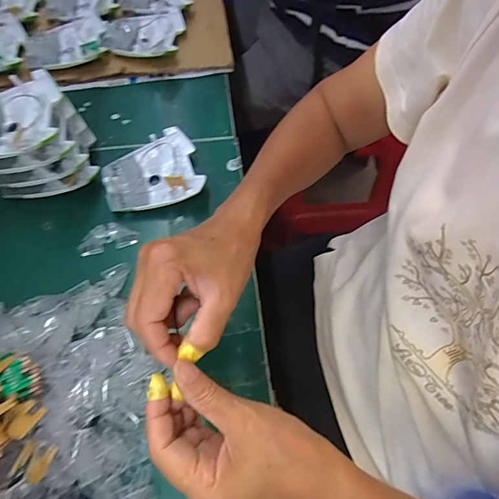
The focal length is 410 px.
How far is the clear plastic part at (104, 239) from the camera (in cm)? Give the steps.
Edges: (76, 248), (139, 233)
Physical size ≈ 7.2 cm
Size in pixels = √((139 - 76)² + (248 - 233)²) = 65 px
Distance = focal length × physical size / size in pixels = 410 × 7.2 / 65 = 45.4 cm
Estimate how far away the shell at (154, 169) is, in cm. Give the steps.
Edges: (102, 184), (195, 149)
Physical size ≈ 11.6 cm
Size in pixels = √((195 - 102)² + (184 - 149)²) = 99 px
Distance = focal length × physical size / size in pixels = 410 × 11.6 / 99 = 48.0 cm
